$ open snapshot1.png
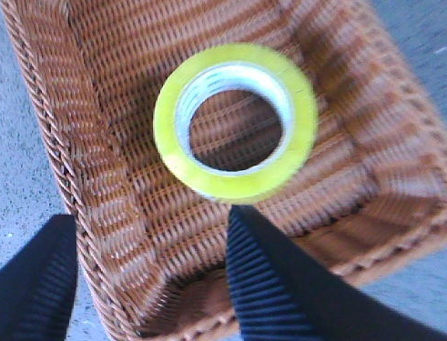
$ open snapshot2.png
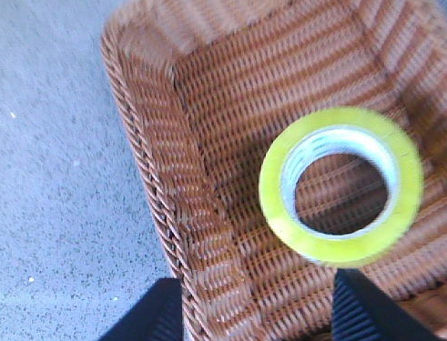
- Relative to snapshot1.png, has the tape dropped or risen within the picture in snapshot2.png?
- Dropped.
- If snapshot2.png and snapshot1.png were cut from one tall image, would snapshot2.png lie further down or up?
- Up.
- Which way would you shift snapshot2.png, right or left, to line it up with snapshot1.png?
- Left.
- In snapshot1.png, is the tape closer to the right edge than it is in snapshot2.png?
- No.
